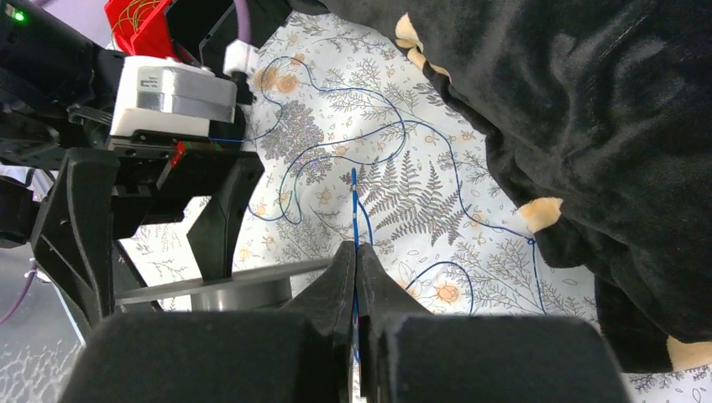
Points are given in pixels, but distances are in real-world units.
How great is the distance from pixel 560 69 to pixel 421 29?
139 millimetres

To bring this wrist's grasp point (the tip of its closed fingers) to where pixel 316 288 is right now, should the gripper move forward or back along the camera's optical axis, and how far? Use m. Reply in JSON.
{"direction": "back", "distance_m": 0.054}

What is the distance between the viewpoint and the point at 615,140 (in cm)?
23.4

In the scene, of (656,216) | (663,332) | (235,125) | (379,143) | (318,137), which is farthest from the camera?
(235,125)

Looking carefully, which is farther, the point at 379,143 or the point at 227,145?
the point at 227,145

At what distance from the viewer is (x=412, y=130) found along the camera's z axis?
43.0 cm

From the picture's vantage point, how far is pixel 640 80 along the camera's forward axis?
0.21 meters

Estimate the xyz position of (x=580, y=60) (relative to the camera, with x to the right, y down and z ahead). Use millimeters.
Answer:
(142, -93, 230)

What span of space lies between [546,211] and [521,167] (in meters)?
0.05

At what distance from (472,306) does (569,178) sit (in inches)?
6.25

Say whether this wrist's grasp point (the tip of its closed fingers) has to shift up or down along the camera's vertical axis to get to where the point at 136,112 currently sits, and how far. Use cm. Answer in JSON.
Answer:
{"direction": "up", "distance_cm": 7.0}

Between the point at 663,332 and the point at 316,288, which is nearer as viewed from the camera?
the point at 316,288

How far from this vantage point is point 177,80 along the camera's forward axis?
7.49 inches

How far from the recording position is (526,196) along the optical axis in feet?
1.16

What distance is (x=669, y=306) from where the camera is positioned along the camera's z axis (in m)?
0.25

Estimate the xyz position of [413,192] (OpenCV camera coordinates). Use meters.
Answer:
(0.061, -0.015, 0.412)

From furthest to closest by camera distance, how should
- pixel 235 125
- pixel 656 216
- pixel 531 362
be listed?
pixel 235 125 > pixel 656 216 > pixel 531 362

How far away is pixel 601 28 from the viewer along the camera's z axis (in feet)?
0.71

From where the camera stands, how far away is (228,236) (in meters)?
0.28

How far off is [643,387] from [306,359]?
0.39 meters

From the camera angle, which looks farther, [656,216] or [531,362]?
[656,216]

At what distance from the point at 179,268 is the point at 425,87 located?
0.41 meters

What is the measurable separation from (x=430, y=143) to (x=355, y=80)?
0.453 feet

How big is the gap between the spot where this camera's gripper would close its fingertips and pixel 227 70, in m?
0.15

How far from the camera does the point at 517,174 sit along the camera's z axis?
348 mm

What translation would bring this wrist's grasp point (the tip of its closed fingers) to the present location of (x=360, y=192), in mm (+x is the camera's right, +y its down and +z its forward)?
(2, -34, 286)

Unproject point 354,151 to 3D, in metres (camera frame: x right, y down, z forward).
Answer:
(-0.006, -0.067, 0.450)
